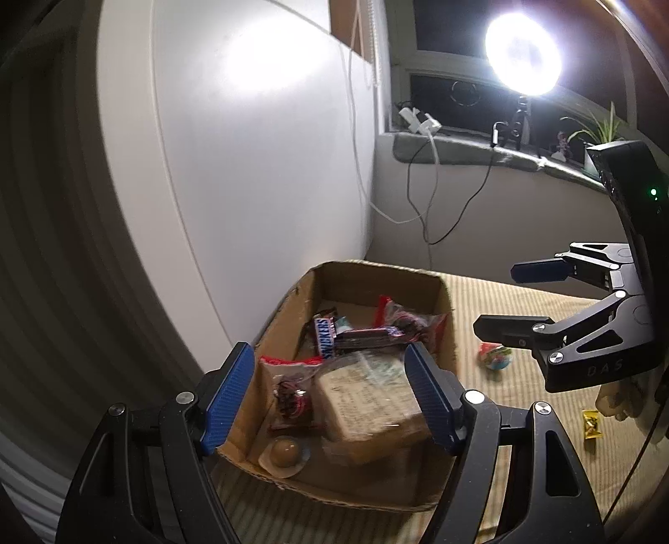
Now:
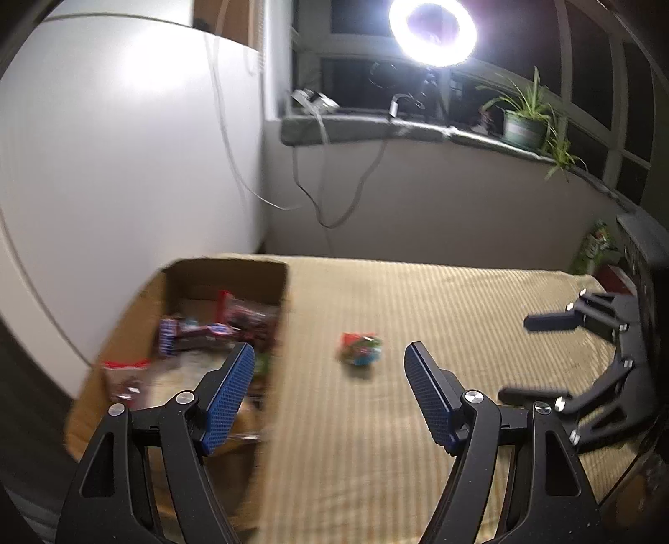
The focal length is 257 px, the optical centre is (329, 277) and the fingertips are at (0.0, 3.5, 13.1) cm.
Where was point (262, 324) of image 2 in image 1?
[424, 329]
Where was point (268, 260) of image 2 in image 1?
[422, 272]
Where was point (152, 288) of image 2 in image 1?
[304, 286]
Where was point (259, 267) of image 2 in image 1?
[414, 278]
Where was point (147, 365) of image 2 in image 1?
[319, 362]
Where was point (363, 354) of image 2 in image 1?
[498, 360]
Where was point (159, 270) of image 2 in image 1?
[311, 270]
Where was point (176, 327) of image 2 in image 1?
[333, 327]
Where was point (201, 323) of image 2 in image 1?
[354, 324]
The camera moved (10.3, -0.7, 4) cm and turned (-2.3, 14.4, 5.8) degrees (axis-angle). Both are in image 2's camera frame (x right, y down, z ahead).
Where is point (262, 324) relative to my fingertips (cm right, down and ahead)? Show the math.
In image 1: (424, 329)
Lens distortion: too large to triangulate
Depth by eye ≈ 23.4 cm
Right of the camera ≈ -6.3 cm
Down from the camera ≈ 4.4 cm
From the fingertips = (right, down, depth) - fingertips = (-6.3, 4.4, 23.4) - (0.0, 3.5, 13.1) = (-6.3, 0.9, 10.3) cm
Would the fingertips close on that exact spot? no
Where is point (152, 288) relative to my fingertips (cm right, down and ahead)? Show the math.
In image 1: (304, 286)
Lens distortion: too large to triangulate
Depth by eye ≈ 24.9 cm
Right of the camera ≈ -20.6 cm
Down from the camera ≈ 1.2 cm
From the fingertips = (right, down, depth) - fingertips = (-20.6, 1.2, 24.9) - (0.0, 3.5, 13.1) = (-20.6, -2.3, 11.8) cm
Would the fingertips close on that exact spot? no
